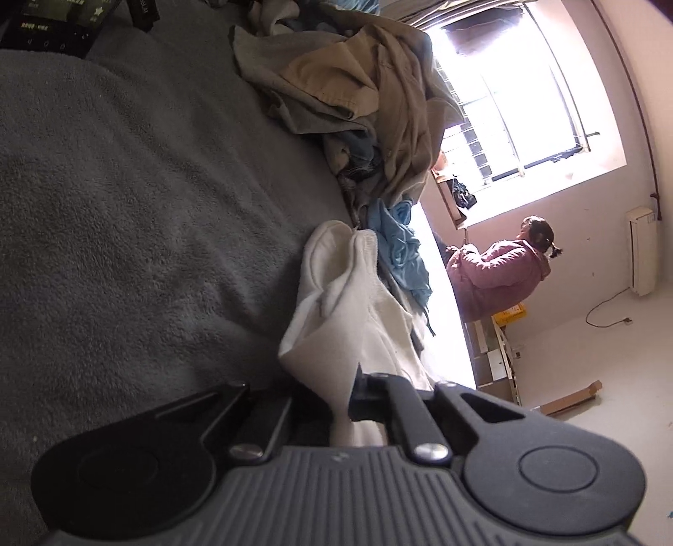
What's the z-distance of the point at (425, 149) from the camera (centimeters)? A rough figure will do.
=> It's about 49 centimeters away.
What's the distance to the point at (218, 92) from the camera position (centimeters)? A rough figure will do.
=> Looks like 25 centimeters.
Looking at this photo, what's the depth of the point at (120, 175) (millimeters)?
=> Roughly 127 millimeters from the viewpoint.
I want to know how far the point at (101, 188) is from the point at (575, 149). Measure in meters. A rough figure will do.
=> About 3.35 meters.
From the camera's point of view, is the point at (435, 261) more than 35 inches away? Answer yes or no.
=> yes
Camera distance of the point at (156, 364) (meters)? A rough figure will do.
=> Depth: 0.12 meters.
